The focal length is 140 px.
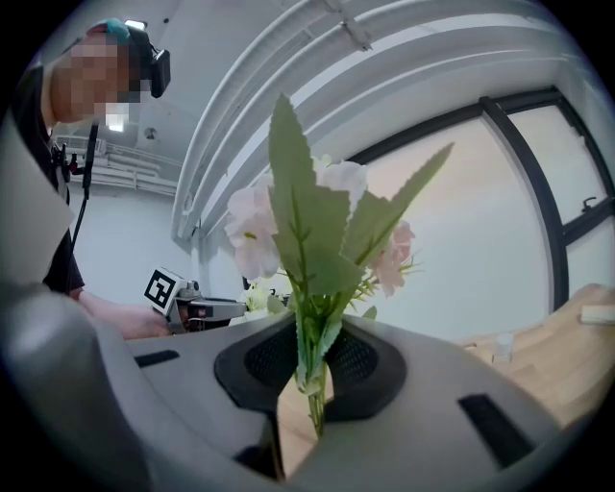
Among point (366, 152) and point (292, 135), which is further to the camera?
point (366, 152)

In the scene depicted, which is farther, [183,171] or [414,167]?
[183,171]

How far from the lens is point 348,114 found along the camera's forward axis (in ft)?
1.94

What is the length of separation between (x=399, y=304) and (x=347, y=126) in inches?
40.76

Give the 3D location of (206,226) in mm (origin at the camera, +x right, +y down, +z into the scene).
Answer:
(-1516, -250, 1862)

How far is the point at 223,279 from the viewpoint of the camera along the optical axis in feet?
5.06

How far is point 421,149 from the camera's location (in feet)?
2.16

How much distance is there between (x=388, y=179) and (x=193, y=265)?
8.245 ft

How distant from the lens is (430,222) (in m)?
0.65

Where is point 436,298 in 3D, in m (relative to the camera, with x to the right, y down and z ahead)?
(0.692, 0.300, 0.610)

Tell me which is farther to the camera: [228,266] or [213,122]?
[228,266]

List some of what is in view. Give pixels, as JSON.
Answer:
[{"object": "small white bottle", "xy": [502, 347]}]

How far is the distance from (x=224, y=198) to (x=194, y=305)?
149.3cm

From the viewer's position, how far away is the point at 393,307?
0.76 meters

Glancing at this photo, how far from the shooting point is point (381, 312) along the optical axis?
2.624 feet

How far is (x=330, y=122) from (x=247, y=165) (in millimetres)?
727

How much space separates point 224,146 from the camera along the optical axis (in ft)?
2.59

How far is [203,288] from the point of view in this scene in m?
1.77
